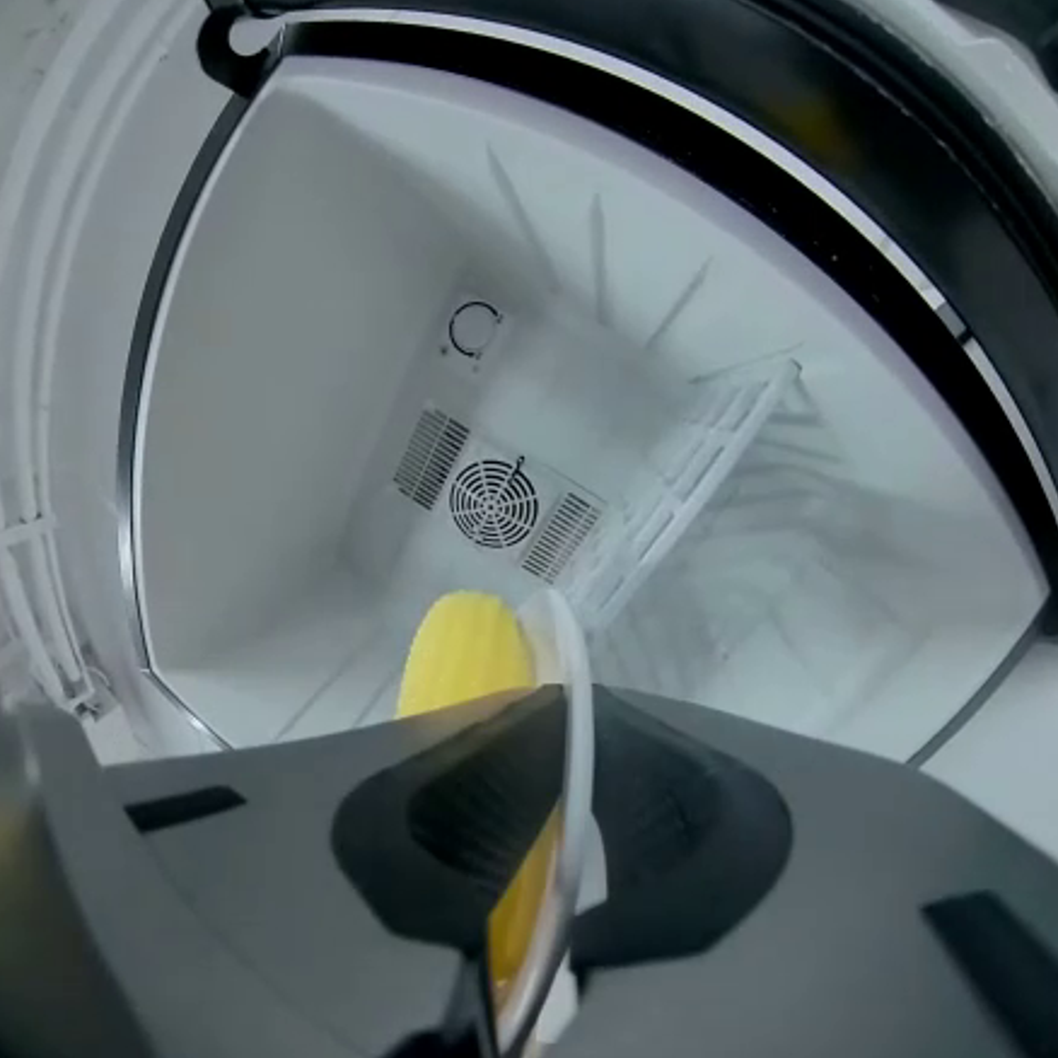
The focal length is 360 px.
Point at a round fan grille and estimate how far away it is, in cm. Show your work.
Position in the image: (496, 508)
Endpoints: (450, 503), (537, 503)
Size in pixels = 537 - 450 = 87 px
True size ≈ 8.1 cm
Depth = focal length · true size / size in pixels = 360 · 8.1 / 87 = 33.5 cm
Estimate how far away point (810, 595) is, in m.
0.257
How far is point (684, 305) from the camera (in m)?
0.138
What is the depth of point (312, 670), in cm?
25.5
